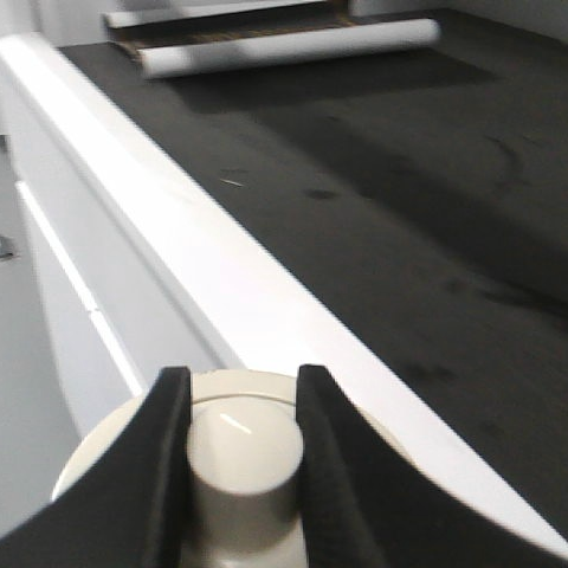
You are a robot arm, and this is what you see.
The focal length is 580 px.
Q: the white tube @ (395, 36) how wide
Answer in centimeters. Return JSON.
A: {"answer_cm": 3.6}
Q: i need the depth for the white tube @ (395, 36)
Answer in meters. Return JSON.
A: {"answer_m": 0.793}
